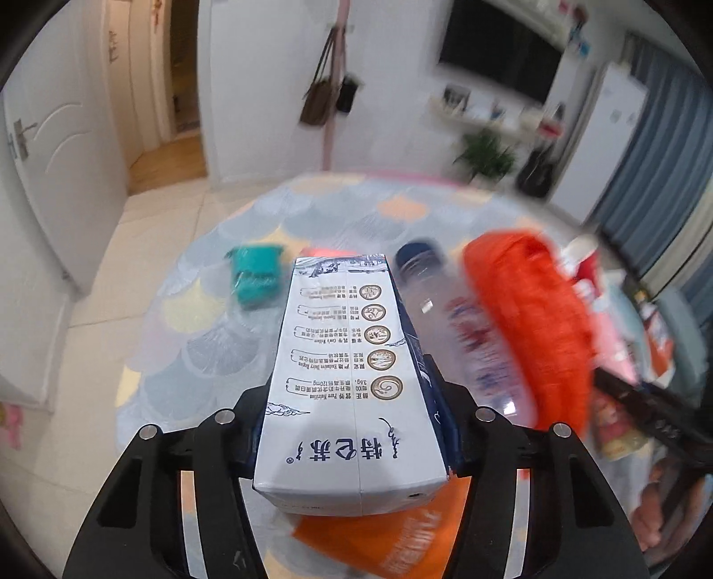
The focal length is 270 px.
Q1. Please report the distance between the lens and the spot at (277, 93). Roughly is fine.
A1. 114 centimetres

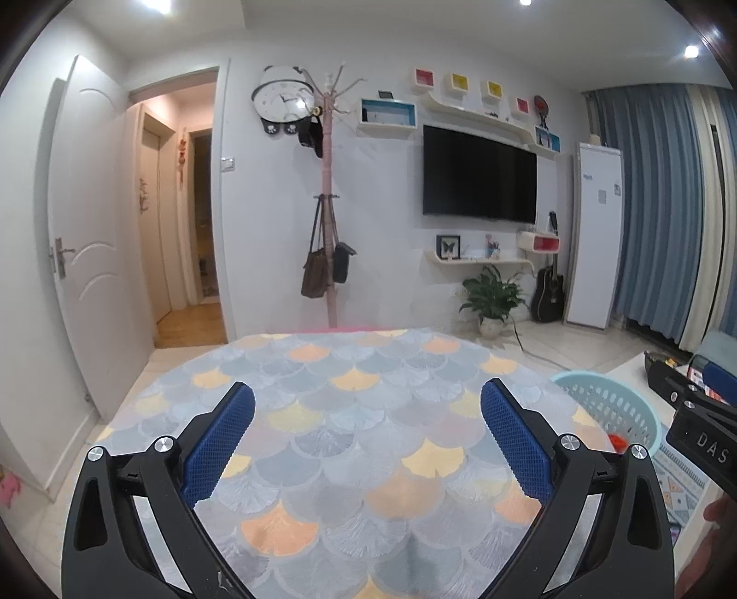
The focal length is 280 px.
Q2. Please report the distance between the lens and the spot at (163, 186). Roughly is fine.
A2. 225 centimetres

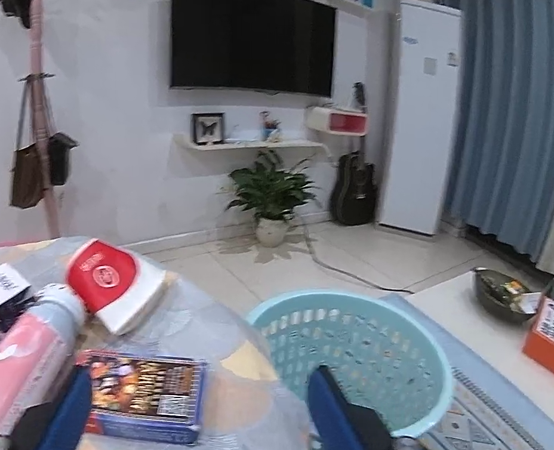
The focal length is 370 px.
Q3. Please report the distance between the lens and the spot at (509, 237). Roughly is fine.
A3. 229 centimetres

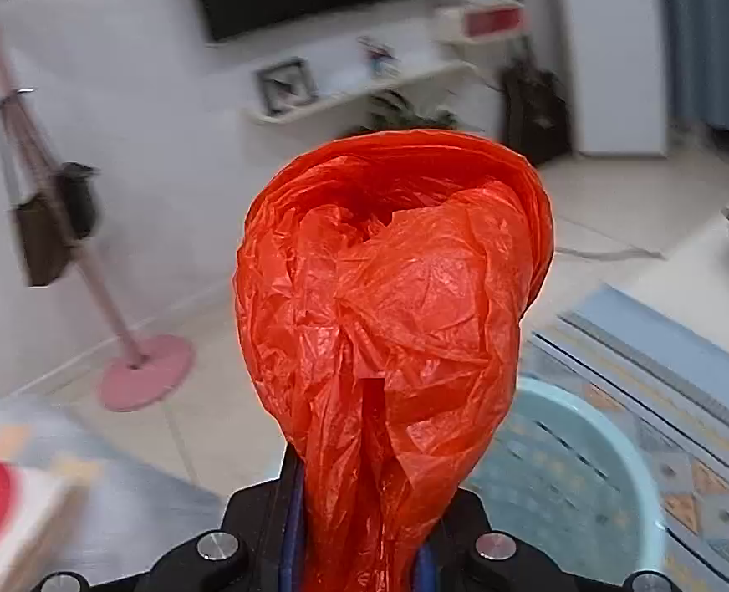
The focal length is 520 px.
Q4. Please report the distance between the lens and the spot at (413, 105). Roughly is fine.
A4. 197 centimetres

